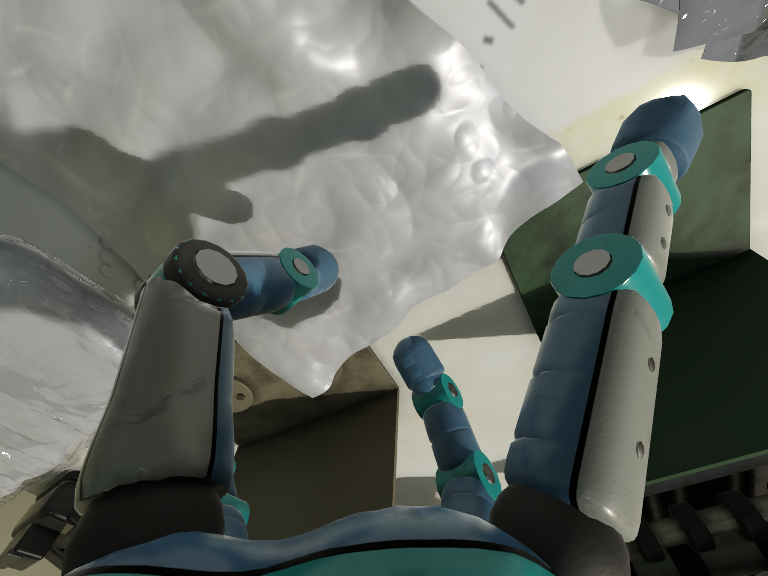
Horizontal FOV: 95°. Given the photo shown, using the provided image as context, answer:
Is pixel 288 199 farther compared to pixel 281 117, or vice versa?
pixel 288 199

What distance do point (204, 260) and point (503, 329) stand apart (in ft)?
0.587

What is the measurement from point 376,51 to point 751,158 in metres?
0.173

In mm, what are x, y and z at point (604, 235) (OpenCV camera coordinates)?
(39, -9, 62)

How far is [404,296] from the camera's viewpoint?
18.0 cm

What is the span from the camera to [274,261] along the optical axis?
0.280 ft

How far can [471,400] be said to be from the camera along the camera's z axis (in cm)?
24.1

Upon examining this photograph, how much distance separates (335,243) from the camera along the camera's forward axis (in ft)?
0.536

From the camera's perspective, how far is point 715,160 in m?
0.154

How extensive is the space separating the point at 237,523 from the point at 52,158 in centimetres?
15.7

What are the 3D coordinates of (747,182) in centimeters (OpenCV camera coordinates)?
(16.6, -4.8, 16.0)

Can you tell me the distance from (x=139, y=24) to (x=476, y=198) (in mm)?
137

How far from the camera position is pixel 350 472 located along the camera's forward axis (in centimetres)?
20.0

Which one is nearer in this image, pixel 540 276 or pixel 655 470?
pixel 655 470

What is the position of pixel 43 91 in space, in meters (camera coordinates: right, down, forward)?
(-0.124, -0.072, 0.128)

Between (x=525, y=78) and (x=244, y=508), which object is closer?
(x=244, y=508)

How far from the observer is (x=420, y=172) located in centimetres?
14.6

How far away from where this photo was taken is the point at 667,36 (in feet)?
0.434

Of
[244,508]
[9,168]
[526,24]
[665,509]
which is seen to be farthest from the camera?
[665,509]

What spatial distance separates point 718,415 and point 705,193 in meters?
0.099

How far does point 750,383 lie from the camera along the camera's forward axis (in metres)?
0.140

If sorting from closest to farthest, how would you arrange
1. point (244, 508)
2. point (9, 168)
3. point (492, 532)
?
1. point (492, 532)
2. point (244, 508)
3. point (9, 168)

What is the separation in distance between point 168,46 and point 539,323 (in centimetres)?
21.0
